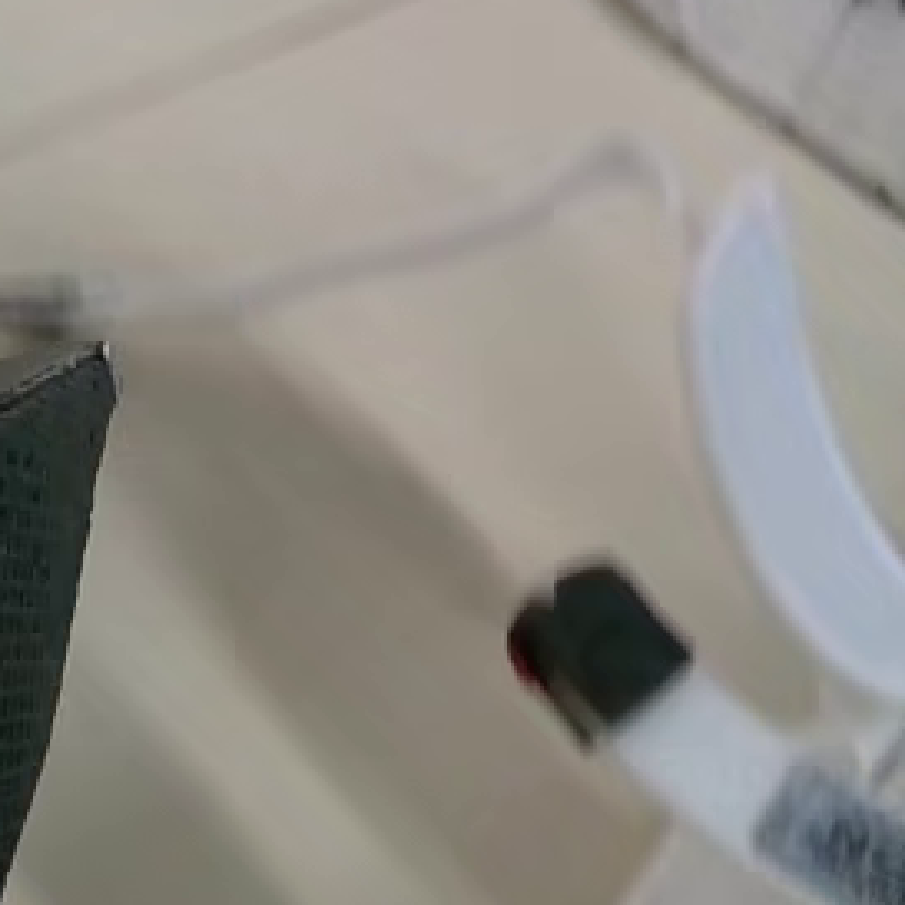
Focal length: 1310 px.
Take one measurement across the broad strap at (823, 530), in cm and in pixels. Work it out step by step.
Actual size ≈ 6.5 cm
Edges: (705, 241), (897, 710)
Size in the image = √((897 − 705)² + (710 − 241)²) = 507 px
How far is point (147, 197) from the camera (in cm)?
24.9
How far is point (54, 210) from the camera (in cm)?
23.5
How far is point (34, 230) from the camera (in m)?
0.230
